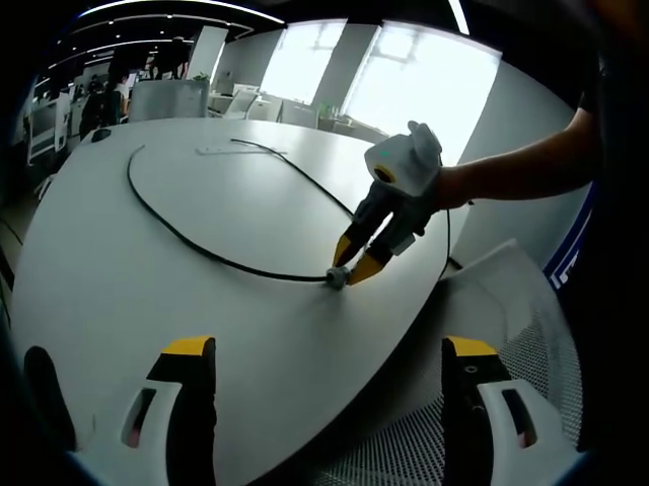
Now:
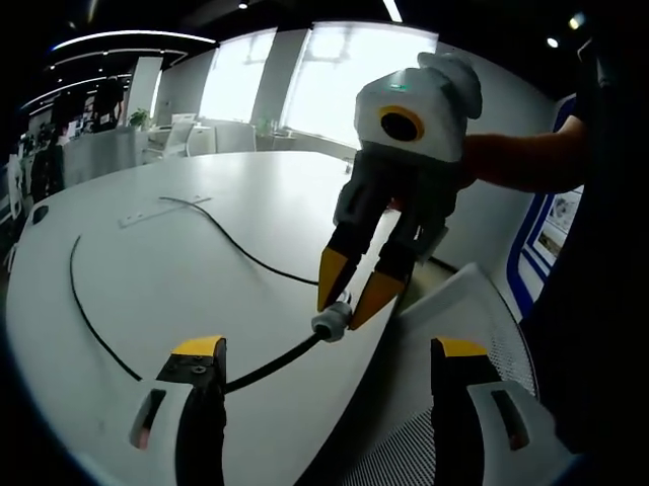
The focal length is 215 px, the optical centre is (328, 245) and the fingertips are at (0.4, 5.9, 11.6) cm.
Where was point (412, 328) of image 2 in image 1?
[458, 289]
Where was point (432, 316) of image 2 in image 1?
[477, 280]
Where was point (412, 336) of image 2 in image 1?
[457, 296]
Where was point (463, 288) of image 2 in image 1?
[506, 258]
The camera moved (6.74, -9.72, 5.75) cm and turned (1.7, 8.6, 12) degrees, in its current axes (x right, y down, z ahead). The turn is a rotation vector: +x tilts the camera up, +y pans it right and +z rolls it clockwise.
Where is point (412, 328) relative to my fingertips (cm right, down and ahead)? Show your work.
Same point in image 1: (458, 289)
Lens distortion: too large to triangulate
Depth ≈ 32.5 cm
Right of the camera ≈ 14.2 cm
Down from the camera ≈ 14.1 cm
Offset = (right, down, depth) - fingertips = (14.2, 14.1, 32.5) - (0.4, 5.9, 11.6) = (13.8, 8.2, 20.9) cm
Between the fingers? no
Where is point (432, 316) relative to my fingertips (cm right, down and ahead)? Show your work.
Same point in image 1: (477, 280)
Lens distortion: too large to triangulate
Depth ≈ 30.9 cm
Right of the camera ≈ 17.1 cm
Down from the camera ≈ 11.7 cm
Offset = (right, down, depth) - fingertips = (17.1, 11.7, 30.9) - (0.4, 5.9, 11.6) = (16.7, 5.8, 19.3) cm
Between the fingers? no
